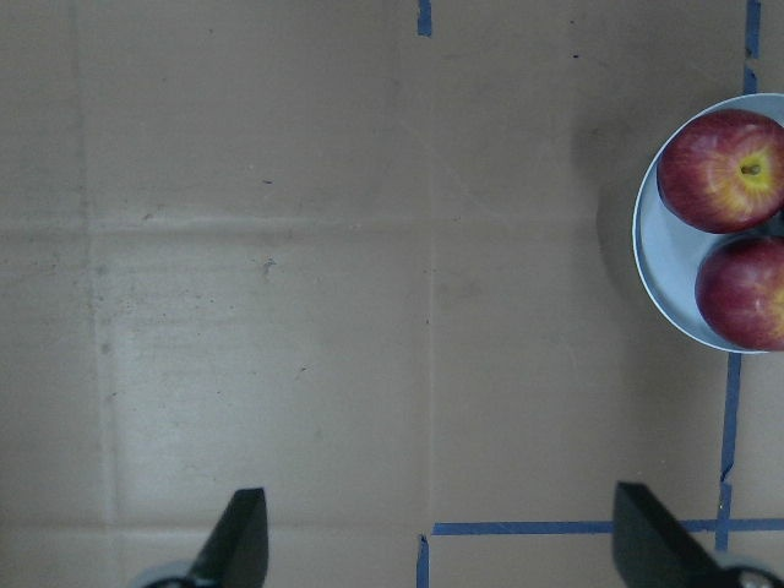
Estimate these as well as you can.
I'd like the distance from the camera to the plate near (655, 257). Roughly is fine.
41cm
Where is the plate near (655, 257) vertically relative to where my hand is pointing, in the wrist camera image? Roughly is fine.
6cm up
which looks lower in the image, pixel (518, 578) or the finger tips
pixel (518, 578)
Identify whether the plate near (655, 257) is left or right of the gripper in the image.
right
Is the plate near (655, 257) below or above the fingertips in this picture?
above
